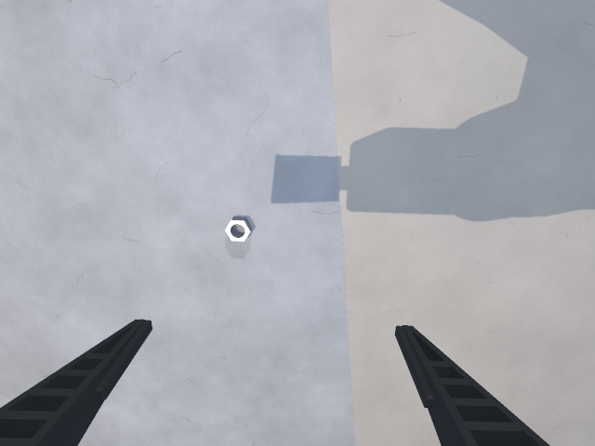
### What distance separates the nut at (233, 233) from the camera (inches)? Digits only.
9.4

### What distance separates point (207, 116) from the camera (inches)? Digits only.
8.5

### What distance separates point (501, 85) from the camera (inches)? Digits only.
8.0

